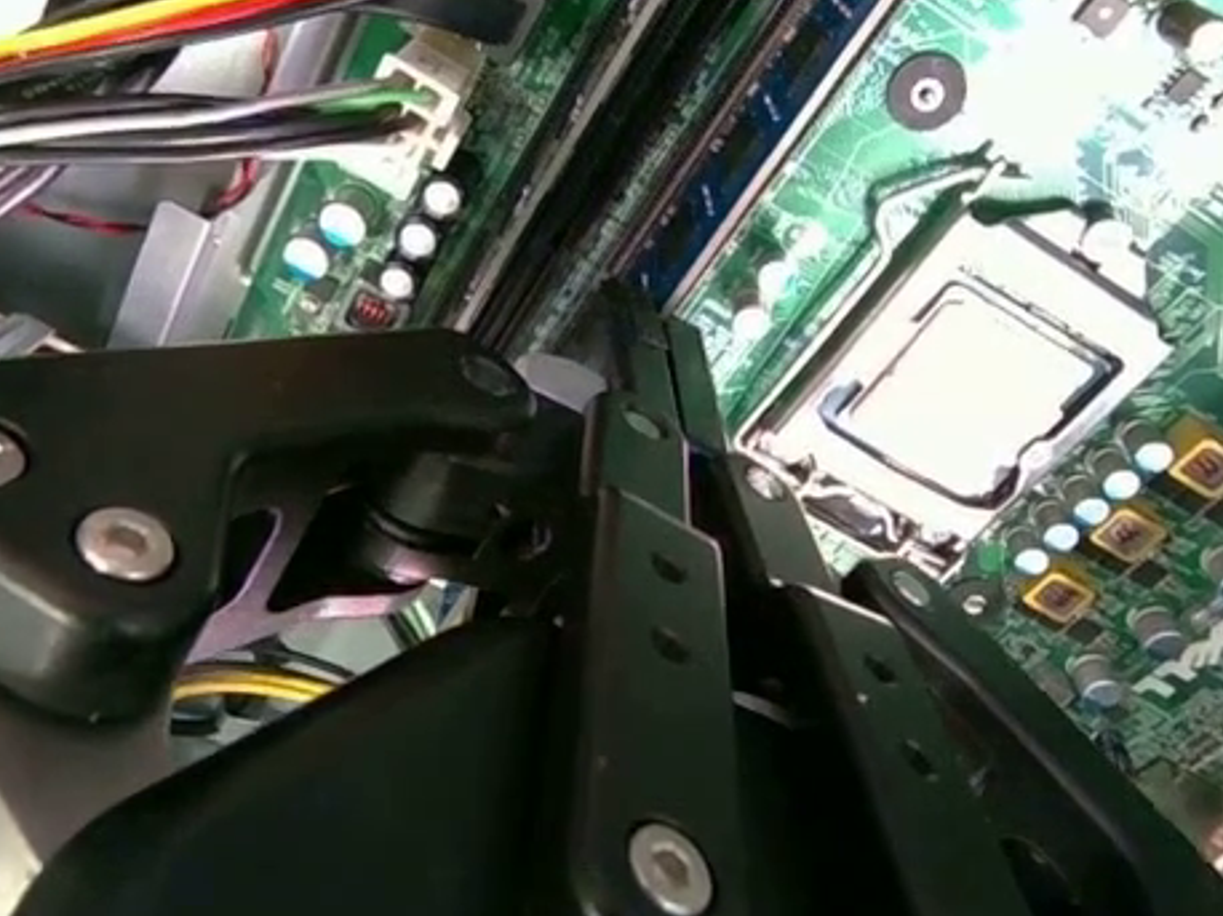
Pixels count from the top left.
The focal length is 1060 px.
Q1. gripper aperture needed for the processor socket located at [997, 335]?
A1. Somewhere near 2.5 inches.

Q2. i need the depth for the processor socket located at [997, 335]
A2. The processor socket located at [997, 335] sits about 7.0 inches away.

